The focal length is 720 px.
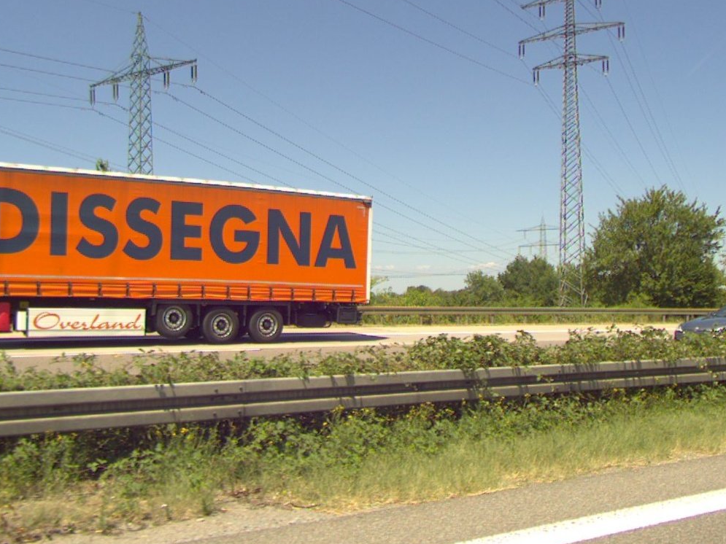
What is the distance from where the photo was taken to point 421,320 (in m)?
29.0

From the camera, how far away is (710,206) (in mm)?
47617

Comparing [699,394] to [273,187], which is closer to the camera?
[699,394]

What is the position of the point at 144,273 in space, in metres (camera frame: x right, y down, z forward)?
(-5.37, 0.04, 17.28)

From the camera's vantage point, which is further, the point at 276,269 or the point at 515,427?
the point at 276,269

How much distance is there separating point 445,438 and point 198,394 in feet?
6.96

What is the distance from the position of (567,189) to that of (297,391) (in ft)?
240

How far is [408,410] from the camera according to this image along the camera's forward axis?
7.07 meters

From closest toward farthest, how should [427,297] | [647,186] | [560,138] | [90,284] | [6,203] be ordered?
1. [6,203]
2. [90,284]
3. [427,297]
4. [647,186]
5. [560,138]

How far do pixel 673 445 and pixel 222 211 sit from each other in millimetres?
13460

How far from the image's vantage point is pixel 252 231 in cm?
1879

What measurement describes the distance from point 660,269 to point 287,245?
32.6 metres

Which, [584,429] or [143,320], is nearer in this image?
[584,429]

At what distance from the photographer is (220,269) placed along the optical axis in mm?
18393

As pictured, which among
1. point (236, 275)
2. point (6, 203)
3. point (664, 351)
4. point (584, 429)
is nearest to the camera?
point (584, 429)

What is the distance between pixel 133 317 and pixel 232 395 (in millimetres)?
12188

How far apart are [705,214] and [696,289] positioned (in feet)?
17.1

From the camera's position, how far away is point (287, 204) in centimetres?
1938

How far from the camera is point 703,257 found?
45575mm

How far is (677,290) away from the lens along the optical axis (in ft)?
147

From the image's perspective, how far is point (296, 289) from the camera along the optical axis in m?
19.6

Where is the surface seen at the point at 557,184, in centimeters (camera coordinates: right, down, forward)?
(1990, -859, 7583)

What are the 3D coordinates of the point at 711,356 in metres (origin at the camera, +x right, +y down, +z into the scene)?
(4.49, 1.05, 9.66)
